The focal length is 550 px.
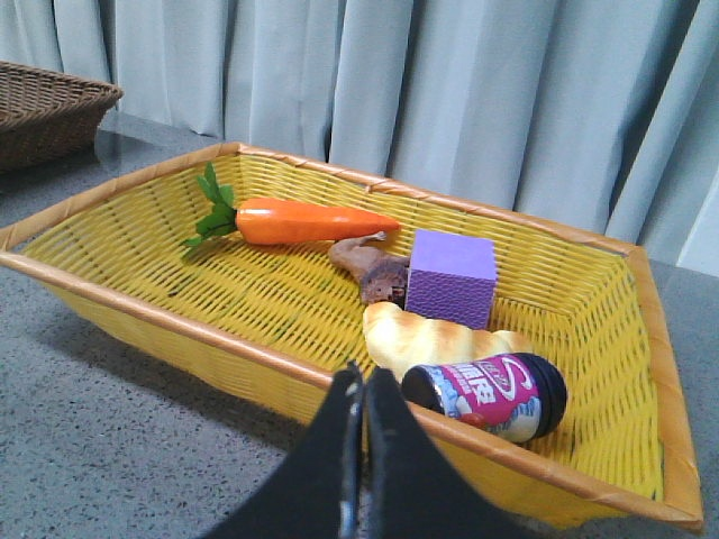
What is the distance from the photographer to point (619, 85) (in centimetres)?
57.0

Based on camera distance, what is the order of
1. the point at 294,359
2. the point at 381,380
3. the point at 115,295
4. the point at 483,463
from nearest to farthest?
1. the point at 381,380
2. the point at 483,463
3. the point at 294,359
4. the point at 115,295

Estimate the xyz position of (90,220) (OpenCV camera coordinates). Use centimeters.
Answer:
(-19.1, -2.6, 38.7)

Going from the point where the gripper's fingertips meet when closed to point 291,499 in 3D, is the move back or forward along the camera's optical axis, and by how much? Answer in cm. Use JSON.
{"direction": "back", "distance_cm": 4.8}

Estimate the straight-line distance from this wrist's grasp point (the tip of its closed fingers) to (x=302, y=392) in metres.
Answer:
0.155

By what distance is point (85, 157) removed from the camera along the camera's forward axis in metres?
0.632

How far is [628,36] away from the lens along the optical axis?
553mm

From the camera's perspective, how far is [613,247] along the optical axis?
0.442 meters

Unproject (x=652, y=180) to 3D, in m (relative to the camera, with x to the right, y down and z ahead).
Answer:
(0.304, -0.082, 0.584)

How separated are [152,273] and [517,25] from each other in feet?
1.426

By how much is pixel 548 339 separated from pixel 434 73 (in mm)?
355

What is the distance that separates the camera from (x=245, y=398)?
316 millimetres

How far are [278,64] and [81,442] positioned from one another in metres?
0.495

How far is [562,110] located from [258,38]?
359mm

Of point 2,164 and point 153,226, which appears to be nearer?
point 153,226

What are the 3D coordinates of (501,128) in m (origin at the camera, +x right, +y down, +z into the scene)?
(0.155, -0.145, 0.620)

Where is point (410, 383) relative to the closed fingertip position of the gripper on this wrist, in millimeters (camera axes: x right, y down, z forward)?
(25, 36, 180)

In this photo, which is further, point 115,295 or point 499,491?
point 115,295

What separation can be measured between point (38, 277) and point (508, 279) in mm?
344

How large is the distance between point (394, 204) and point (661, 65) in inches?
12.54

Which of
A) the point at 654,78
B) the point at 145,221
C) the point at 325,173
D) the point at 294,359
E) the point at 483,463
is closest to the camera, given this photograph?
the point at 483,463

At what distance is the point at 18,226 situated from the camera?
1.132 ft

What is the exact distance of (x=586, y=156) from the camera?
1.997 ft

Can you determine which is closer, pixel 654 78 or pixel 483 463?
pixel 483 463

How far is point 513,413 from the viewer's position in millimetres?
288

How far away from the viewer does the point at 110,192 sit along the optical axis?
16.00 inches

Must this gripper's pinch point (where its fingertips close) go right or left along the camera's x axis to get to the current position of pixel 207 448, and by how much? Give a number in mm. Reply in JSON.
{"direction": "left", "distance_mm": 84}
